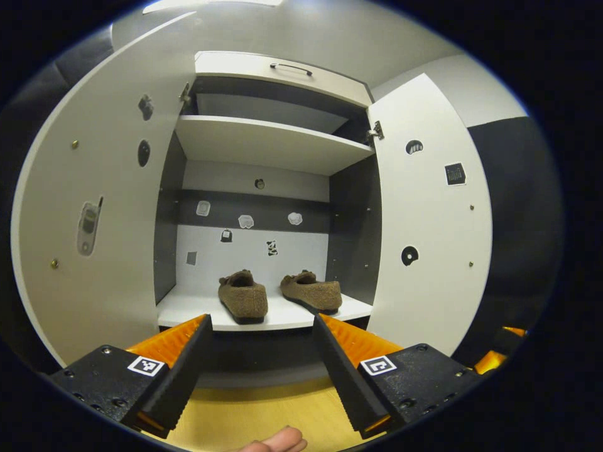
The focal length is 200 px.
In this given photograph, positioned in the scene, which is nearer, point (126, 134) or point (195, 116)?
point (126, 134)

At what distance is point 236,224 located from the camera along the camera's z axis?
1.835ft

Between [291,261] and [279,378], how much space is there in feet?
1.304

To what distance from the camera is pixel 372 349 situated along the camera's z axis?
0.294 feet

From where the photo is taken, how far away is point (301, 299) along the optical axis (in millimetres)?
419

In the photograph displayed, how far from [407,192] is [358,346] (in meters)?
0.357

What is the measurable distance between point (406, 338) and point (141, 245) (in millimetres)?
493

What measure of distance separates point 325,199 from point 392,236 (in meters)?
0.316

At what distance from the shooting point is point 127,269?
0.162 metres

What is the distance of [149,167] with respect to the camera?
20.9cm

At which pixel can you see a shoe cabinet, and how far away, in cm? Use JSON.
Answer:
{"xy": [269, 144], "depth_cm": 44.7}

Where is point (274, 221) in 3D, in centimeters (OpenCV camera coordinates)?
(-8.2, -1.4, 60.1)

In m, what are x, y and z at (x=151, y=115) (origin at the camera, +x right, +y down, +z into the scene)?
(-0.185, -0.172, 0.169)

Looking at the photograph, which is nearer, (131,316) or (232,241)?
(131,316)

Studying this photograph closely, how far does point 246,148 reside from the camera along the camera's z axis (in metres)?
0.465

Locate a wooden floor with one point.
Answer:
(263, 415)

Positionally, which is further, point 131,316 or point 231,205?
point 231,205

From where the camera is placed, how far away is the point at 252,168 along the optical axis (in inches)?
22.86

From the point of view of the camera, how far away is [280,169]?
61.3cm
